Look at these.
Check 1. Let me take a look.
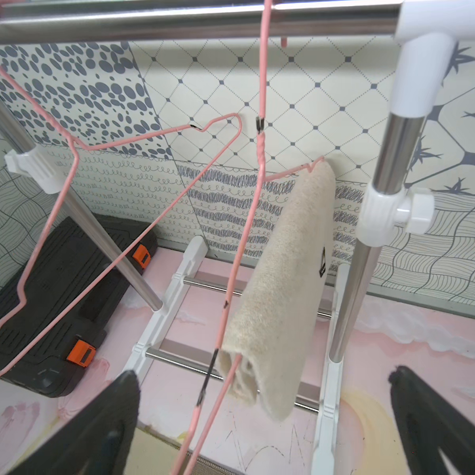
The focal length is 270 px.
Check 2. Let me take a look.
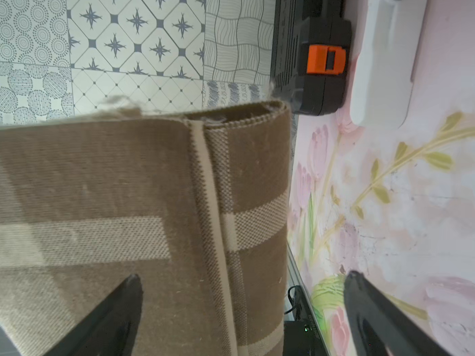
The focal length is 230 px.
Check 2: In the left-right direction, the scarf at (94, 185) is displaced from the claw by 3.2 inches left.
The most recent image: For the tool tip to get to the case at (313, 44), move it 4.1 inches right, 3.0 inches up and 12.2 inches forward.
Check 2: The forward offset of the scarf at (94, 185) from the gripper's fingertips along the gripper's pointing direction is 1.6 inches.
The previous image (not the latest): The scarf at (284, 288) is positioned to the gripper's right.
